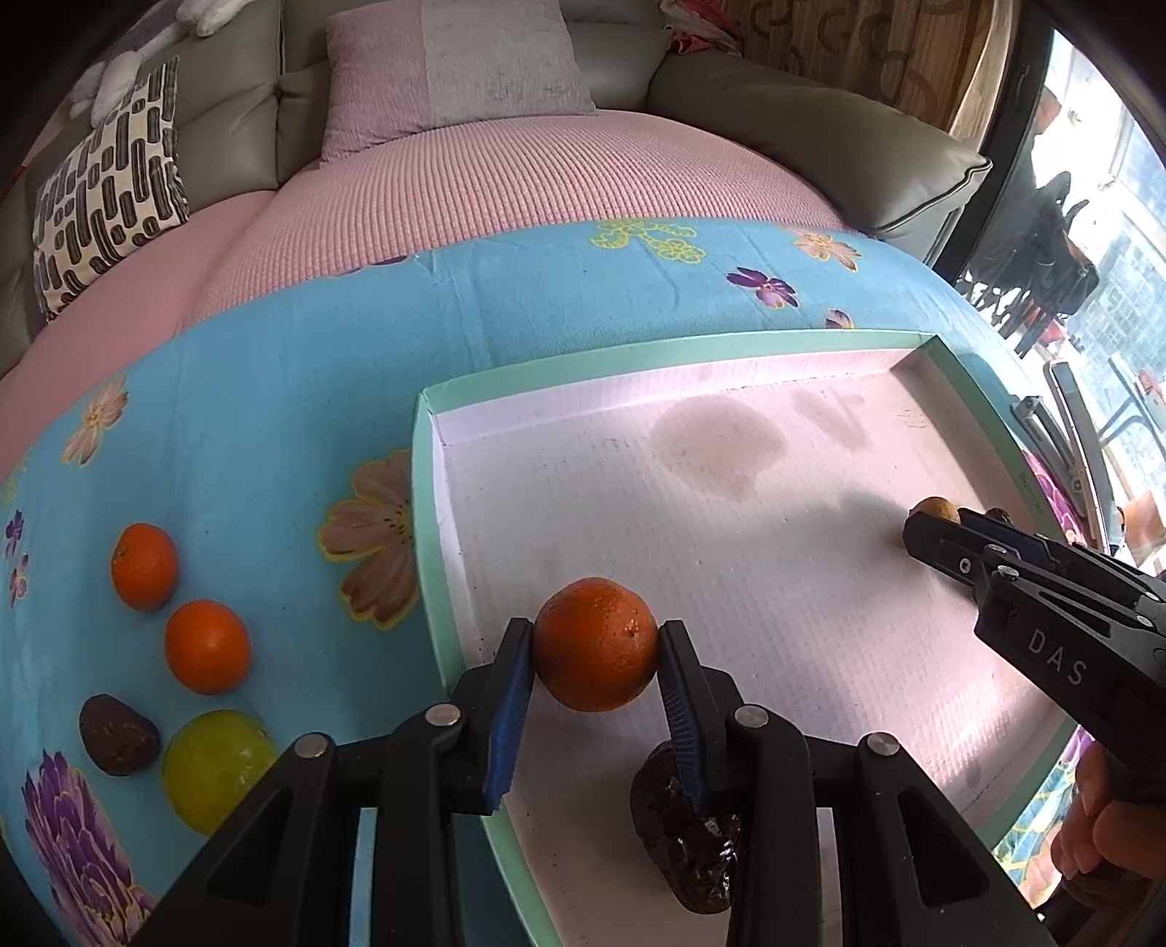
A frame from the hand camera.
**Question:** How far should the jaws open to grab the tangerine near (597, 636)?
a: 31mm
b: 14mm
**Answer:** a

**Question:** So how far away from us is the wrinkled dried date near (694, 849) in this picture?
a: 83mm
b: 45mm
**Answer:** a

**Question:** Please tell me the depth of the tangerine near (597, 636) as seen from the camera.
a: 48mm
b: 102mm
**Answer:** b

